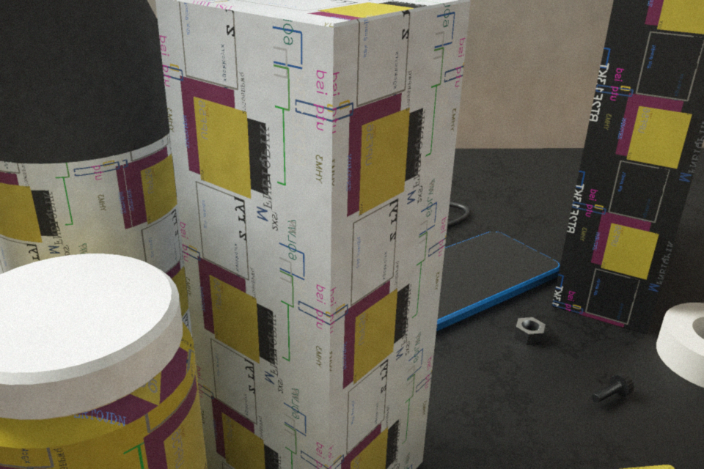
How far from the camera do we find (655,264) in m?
0.376

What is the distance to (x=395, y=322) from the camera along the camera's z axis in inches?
9.26

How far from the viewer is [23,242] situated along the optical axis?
23.5 cm

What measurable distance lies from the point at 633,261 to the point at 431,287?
189 mm

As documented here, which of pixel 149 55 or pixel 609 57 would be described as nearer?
pixel 149 55

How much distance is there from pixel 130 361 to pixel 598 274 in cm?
31.0

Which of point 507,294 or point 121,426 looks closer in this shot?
point 121,426

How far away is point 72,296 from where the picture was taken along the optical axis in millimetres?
185

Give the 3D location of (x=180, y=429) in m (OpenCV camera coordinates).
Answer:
(-0.050, 0.056, 0.187)

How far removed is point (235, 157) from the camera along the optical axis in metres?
0.201

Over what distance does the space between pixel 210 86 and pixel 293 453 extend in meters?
0.135

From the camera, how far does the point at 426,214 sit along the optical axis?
0.228m

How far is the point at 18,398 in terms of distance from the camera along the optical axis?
6.15 inches

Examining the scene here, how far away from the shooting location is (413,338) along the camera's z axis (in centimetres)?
25.2

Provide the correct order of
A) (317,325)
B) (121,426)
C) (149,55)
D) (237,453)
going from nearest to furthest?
1. (121,426)
2. (317,325)
3. (149,55)
4. (237,453)

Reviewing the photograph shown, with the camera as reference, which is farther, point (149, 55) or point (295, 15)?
point (149, 55)

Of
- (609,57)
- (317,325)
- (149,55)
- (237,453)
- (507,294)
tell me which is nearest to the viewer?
(317,325)

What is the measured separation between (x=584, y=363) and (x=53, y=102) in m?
0.303

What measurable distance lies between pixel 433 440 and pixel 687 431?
0.424 feet

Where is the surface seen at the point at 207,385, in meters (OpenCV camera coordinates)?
(-0.059, 0.061, 0.263)

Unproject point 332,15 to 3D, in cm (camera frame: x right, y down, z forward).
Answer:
(-0.5, -5.8, 17.0)

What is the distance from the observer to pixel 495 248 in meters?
0.472

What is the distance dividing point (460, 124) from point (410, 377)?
23.99 inches
